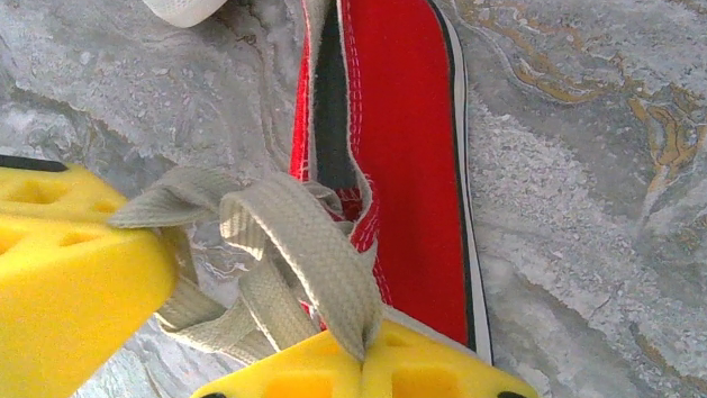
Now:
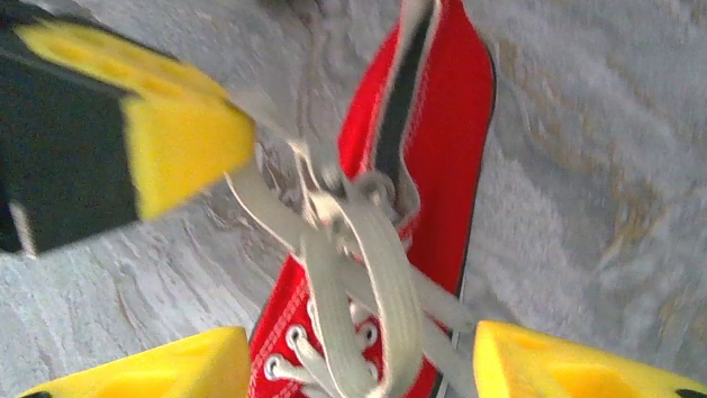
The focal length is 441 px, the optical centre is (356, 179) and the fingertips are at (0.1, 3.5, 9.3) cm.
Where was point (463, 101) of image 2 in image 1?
[408, 65]
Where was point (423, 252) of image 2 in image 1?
[408, 254]
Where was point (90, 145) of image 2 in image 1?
out of view
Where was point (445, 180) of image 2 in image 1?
[413, 162]
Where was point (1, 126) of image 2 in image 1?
out of view
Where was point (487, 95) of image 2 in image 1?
[438, 48]
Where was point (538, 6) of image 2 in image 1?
out of view
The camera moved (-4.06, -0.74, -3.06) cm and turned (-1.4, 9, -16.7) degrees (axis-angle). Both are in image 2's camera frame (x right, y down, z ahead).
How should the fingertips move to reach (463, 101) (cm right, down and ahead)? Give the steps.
Same point in image 1: (408, 65)
Lens distortion: small
Corrected for the turn = (408, 65) rotated by (1.4, -9, 16.7) degrees = (371, 65)
Parallax in x = 371 - 463 = -92 px
Pixels from centre = 371 - 356 = 15 px
Depth = (focal length × move right - pixels from centre × move ahead) / parallax = (441 × (-4.06) - 15 × (-3.06)) / (-92) = (-1790.46 - (-45.9)) / (-92) = -1744.56 / (-92) = 19.0 cm
Right of the camera = (x - centre x) × depth / focal length = (463 - 356) × 19.0 / 441 = 4.6 cm
Down from the camera = (y - centre y) × depth / focal length = (101 - 179) × 19.0 / 441 = -3.4 cm
Offset = (right, down, depth) - fingertips = (4.6, -3.4, 19.0) - (0.1, 3.5, 9.3) = (4.5, -6.9, 9.7) cm
Between the fingers? no
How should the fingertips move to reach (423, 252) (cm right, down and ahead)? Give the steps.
Same point in image 1: (408, 254)
Lens distortion: small
Corrected for the turn = (408, 254) rotated by (1.4, -9, 16.7) degrees = (317, 245)
Parallax in x = 317 - 423 = -106 px
Pixels from centre = 317 - 356 = -39 px
Depth = (focal length × move right - pixels from centre × move ahead) / parallax = (441 × (-4.06) - (-39) × (-3.06)) / (-106) = (-1790.46 - 119.34) / (-106) = -1909.8 / (-106) = 18.0 cm
Right of the camera = (x - centre x) × depth / focal length = (423 - 356) × 18.0 / 441 = 2.7 cm
Down from the camera = (y - centre y) × depth / focal length = (252 - 179) × 18.0 / 441 = 3.0 cm
Offset = (right, down, depth) - fingertips = (2.7, 3.0, 18.0) - (0.1, 3.5, 9.3) = (2.6, -0.5, 8.7) cm
Between the fingers? no
